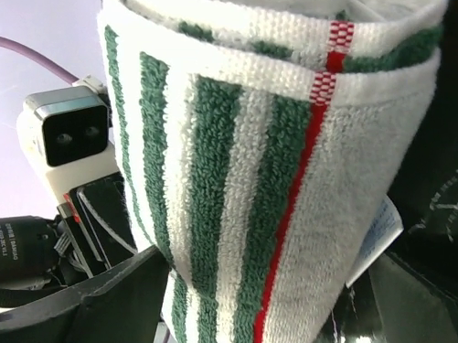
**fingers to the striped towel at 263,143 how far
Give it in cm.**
7.2 centimeters.

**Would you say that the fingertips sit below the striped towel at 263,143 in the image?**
Yes.

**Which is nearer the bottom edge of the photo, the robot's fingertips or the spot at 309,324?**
The spot at 309,324.

